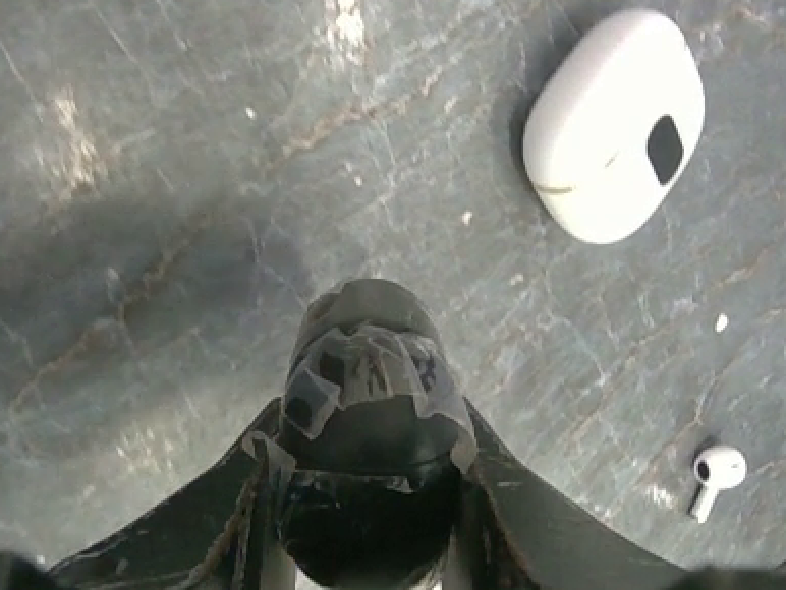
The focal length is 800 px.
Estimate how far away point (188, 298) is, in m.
0.152
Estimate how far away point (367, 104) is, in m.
0.165
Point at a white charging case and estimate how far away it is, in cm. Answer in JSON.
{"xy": [615, 123], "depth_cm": 18.0}
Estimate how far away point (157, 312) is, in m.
0.149
